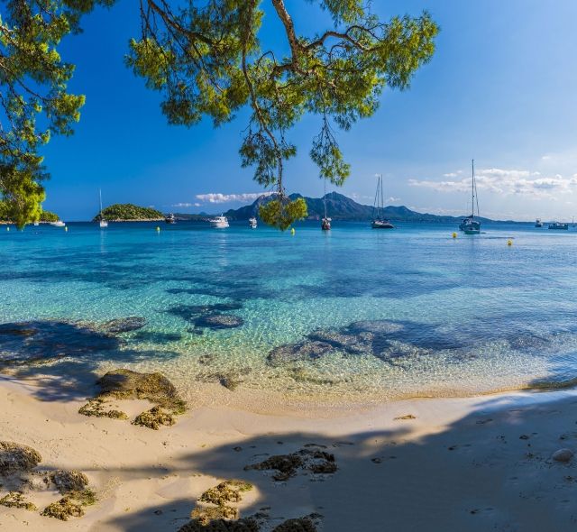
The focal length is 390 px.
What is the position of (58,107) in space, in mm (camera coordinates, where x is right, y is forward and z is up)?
(-5424, 9195, 3725)

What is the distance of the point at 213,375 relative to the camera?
334 inches

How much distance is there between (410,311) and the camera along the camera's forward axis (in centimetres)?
1486

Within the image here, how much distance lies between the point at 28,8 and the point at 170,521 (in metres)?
10.2

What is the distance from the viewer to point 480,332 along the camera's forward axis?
476 inches

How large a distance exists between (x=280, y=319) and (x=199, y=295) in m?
5.86

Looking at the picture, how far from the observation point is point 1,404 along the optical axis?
6.11 m

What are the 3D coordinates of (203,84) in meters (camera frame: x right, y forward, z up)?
(-2.07, 9.48, 4.41)

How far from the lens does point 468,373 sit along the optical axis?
879 cm

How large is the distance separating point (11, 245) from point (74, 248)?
420 inches

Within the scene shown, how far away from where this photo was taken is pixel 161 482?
443cm

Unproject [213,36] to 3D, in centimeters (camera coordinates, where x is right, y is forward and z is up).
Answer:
(-165, 854, 502)

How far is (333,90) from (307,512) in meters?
8.87

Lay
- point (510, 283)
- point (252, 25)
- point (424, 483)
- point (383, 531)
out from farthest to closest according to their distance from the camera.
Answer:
point (510, 283) → point (252, 25) → point (424, 483) → point (383, 531)

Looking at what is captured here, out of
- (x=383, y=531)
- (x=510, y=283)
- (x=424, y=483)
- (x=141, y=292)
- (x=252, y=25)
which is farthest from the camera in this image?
(x=510, y=283)

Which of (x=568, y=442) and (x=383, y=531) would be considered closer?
(x=383, y=531)

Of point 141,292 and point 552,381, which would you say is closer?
point 552,381

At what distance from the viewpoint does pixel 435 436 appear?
18.5 ft

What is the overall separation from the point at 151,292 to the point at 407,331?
39.2 feet

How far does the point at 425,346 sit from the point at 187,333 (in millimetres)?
6859

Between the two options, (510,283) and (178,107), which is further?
(510,283)

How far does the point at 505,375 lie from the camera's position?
866cm

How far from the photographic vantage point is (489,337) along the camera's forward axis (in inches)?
452
